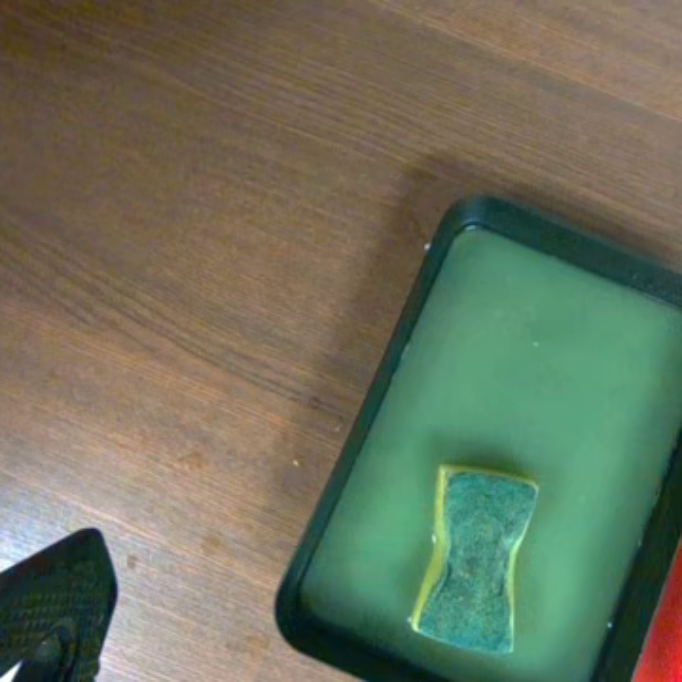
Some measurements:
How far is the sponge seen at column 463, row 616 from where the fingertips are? Around 26.1 cm, I'd say.
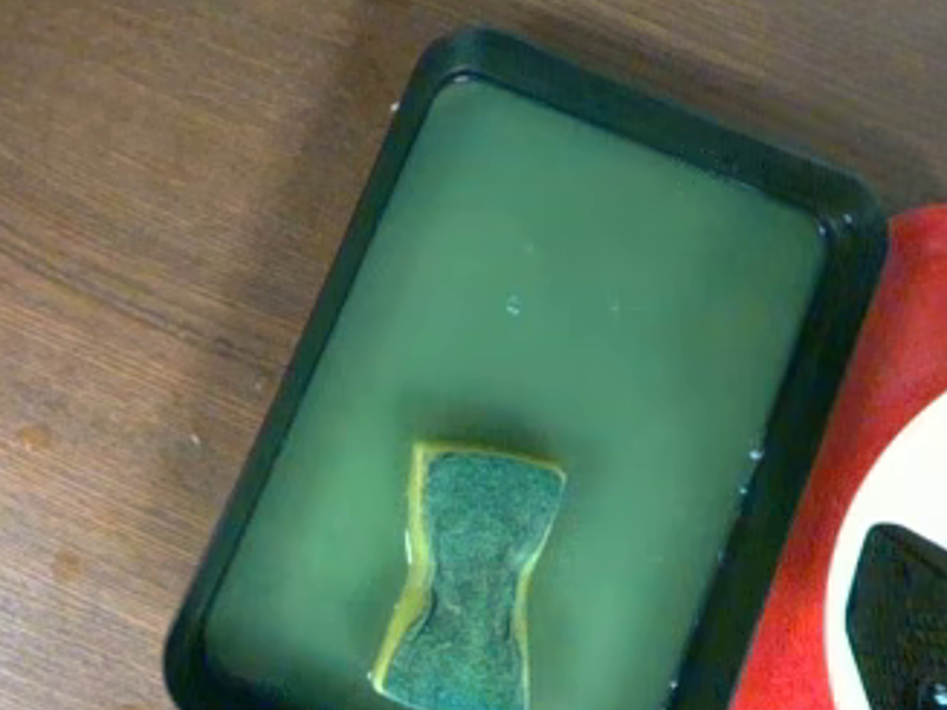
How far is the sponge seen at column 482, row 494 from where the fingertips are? Around 25.4 cm, I'd say.
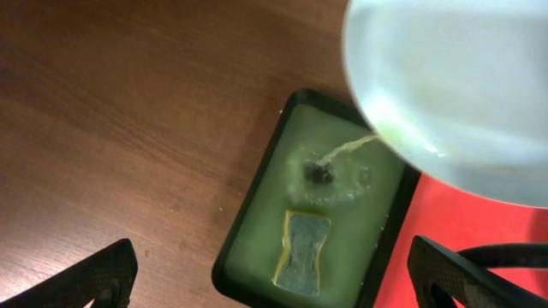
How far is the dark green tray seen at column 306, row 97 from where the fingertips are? Around 30.9 cm, I'd say.
